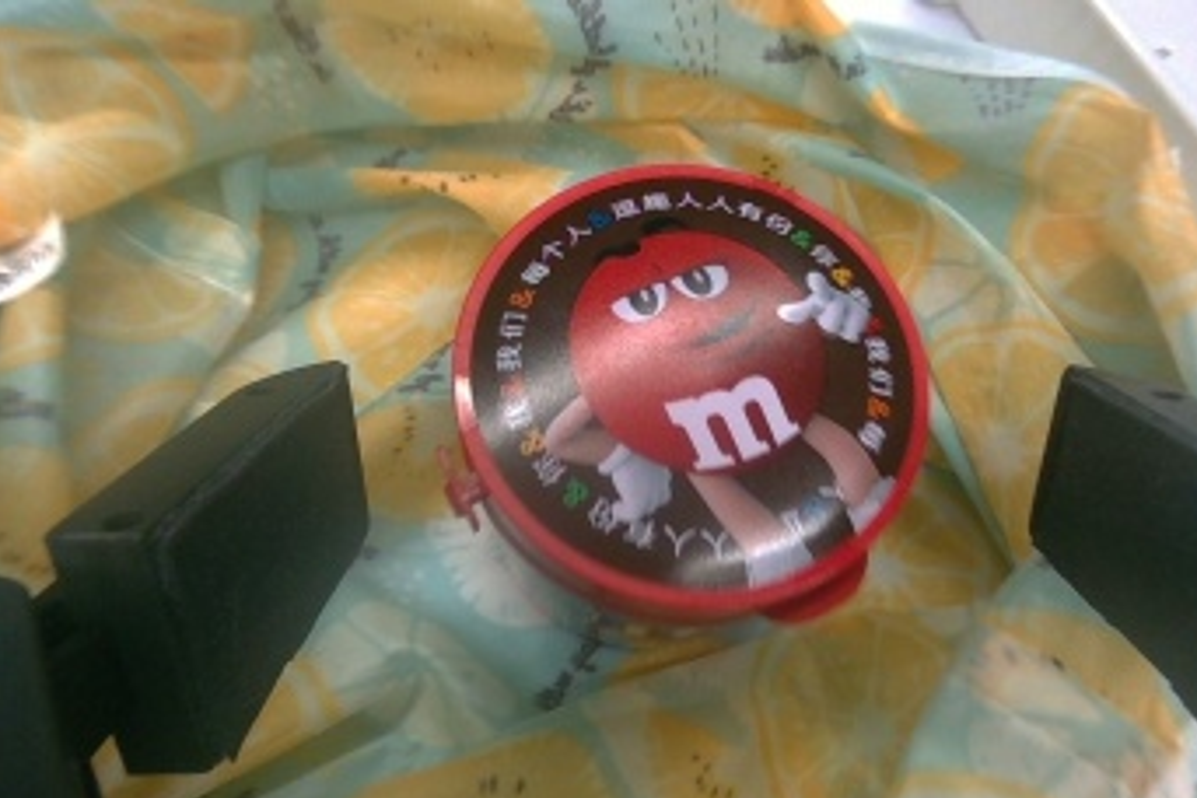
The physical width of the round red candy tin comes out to 6.2 cm.
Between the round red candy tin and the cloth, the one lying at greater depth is the cloth.
